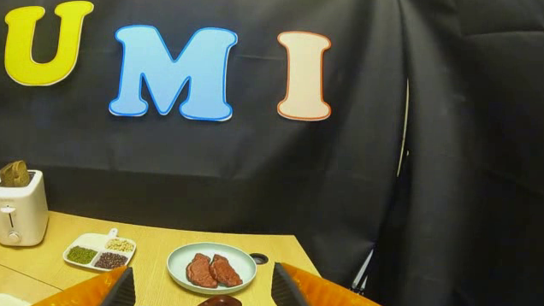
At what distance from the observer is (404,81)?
860 millimetres

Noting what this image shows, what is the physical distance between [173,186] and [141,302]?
0.411 m

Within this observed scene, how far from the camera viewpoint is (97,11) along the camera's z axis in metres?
0.585

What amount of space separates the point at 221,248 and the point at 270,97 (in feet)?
1.596

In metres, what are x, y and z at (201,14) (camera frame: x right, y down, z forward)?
(-0.184, -0.472, 0.701)

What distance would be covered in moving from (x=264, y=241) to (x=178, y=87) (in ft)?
1.824

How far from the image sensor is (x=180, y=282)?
0.470 meters

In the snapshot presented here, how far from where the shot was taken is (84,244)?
0.520m

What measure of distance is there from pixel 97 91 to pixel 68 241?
1.607ft

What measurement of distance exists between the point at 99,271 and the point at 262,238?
463 mm

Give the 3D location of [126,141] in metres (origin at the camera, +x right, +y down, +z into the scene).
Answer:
(-0.409, -0.038, 0.697)

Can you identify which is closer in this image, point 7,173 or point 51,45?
point 7,173

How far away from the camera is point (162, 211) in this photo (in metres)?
0.750

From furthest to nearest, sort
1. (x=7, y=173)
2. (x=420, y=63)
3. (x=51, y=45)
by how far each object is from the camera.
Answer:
(x=420, y=63), (x=51, y=45), (x=7, y=173)

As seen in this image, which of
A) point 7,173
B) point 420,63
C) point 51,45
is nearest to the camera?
point 7,173

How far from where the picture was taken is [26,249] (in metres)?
0.424

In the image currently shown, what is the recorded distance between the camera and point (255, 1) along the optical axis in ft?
2.421

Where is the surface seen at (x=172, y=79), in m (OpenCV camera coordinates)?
(-0.272, -0.237, 0.712)

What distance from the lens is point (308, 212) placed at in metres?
0.851

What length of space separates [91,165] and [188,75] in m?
0.417

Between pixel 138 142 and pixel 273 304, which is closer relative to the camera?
pixel 273 304

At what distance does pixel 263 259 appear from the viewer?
649 millimetres

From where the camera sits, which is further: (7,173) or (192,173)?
(192,173)
